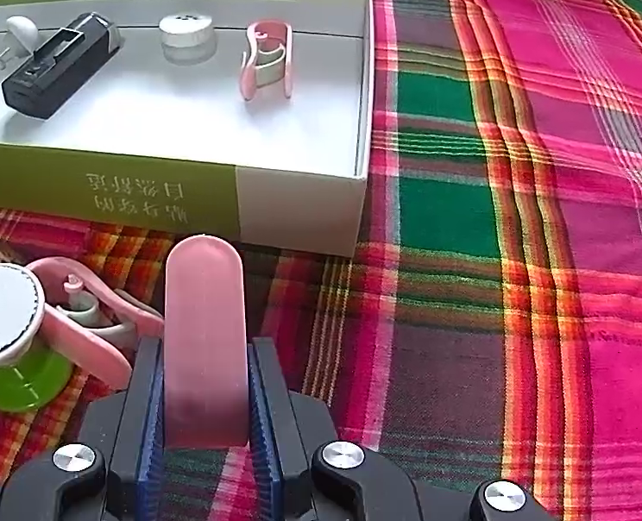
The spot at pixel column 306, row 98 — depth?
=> 22.8 centimeters
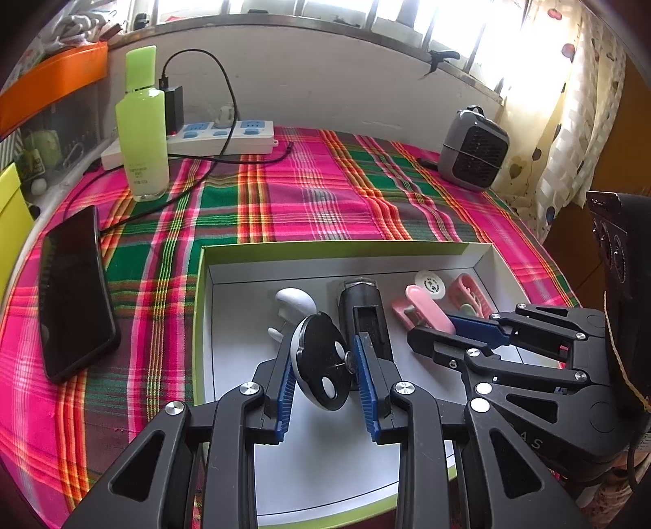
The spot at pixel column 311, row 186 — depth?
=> 25.8 centimeters
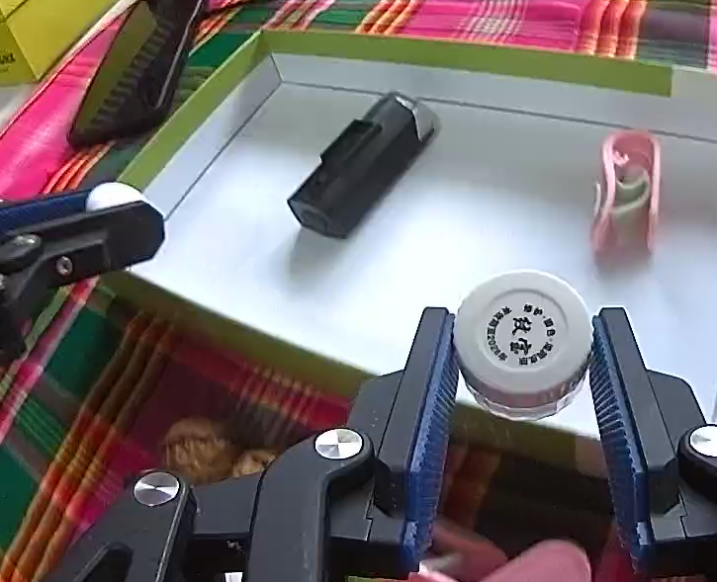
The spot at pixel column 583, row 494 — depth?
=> 15.9 centimeters
